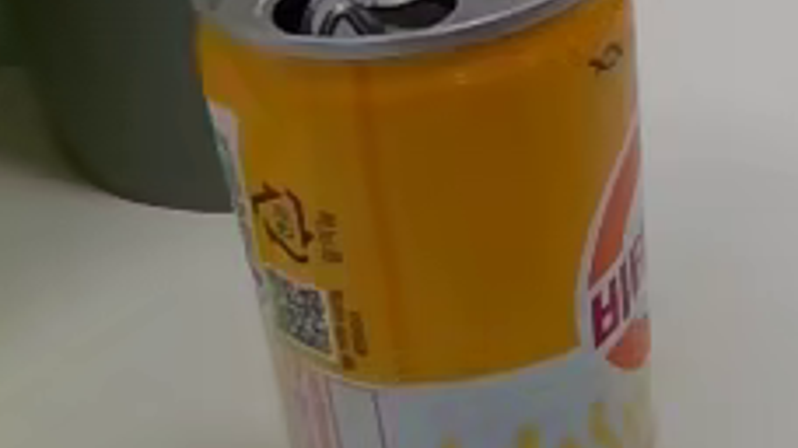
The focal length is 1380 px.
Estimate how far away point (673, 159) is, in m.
0.357
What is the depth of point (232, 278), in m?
0.344
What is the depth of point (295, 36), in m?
0.154
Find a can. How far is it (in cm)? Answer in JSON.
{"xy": [432, 148], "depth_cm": 14.7}
